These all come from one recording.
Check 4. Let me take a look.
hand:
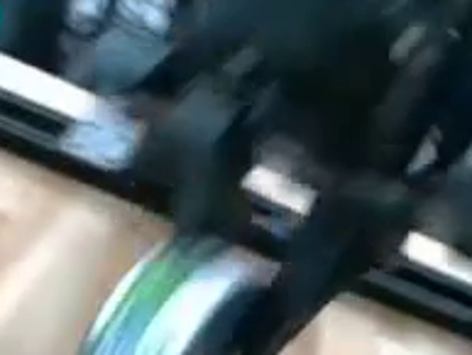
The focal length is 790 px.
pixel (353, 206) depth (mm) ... 267
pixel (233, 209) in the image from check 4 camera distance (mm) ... 299
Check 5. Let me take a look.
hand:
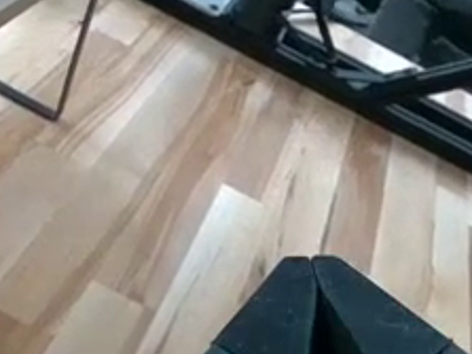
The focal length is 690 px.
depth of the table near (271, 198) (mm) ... 547
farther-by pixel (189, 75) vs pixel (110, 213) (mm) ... 163
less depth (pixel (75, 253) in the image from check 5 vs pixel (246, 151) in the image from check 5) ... pixel (75, 253) in the image from check 5
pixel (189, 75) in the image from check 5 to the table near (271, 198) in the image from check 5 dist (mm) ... 153
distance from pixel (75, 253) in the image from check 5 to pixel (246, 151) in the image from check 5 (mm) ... 196
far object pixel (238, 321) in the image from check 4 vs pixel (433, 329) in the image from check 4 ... pixel (433, 329) in the image from check 4
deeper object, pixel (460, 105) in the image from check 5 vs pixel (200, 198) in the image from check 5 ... pixel (460, 105) in the image from check 5
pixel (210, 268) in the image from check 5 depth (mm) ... 464
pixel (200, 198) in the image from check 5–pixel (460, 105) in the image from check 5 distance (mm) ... 406
